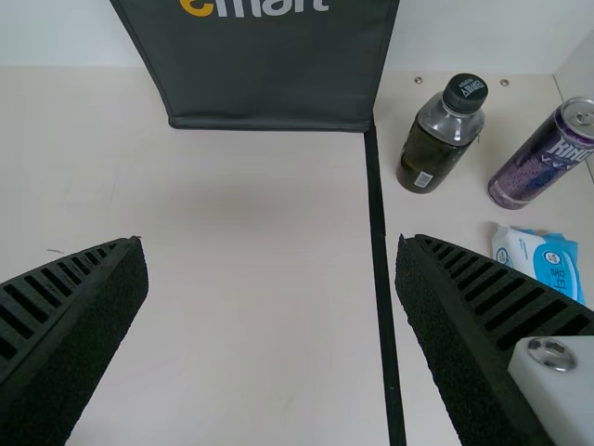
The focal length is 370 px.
Counting the wipes pack and the bottle at (441, 135), how many lie further right in the image than the bottle at (441, 135): none or one? Answer: one
Is it true that the wipes pack is anywhere but the right half of the image? Answer: no
Which side of the image, right or left, is farther from the bottle at (441, 135)? Answer: left
